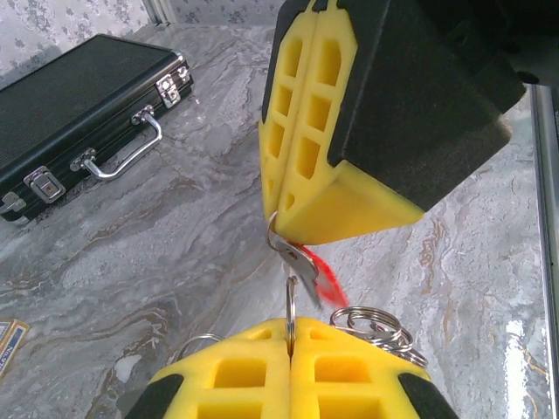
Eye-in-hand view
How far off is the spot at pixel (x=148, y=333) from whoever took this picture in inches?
about 11.2 inches
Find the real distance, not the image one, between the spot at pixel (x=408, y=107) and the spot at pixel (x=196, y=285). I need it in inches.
about 10.6 inches
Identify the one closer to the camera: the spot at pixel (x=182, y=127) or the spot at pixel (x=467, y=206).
the spot at pixel (x=467, y=206)
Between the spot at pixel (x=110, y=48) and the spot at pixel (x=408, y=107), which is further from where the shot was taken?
the spot at pixel (x=110, y=48)
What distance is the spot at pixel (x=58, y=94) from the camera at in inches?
about 17.3 inches
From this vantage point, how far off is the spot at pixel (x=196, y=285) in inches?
about 12.1 inches
